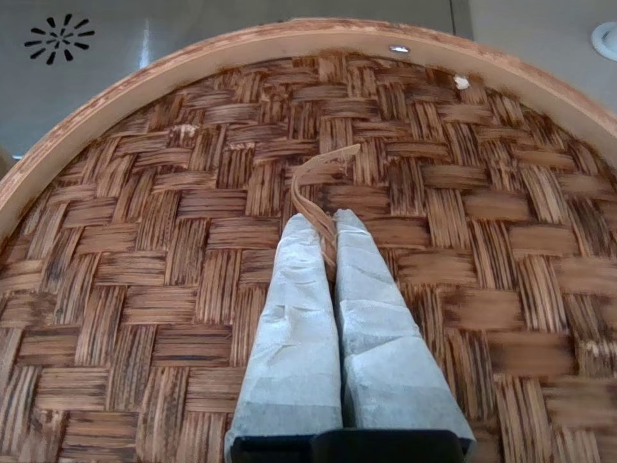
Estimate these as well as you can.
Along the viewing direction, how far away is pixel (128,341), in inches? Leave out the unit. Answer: 6.0
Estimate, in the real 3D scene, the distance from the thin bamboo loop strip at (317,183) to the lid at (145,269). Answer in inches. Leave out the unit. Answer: 3.2
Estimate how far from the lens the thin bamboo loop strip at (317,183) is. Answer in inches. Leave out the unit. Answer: 7.2
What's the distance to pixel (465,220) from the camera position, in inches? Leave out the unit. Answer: 6.7
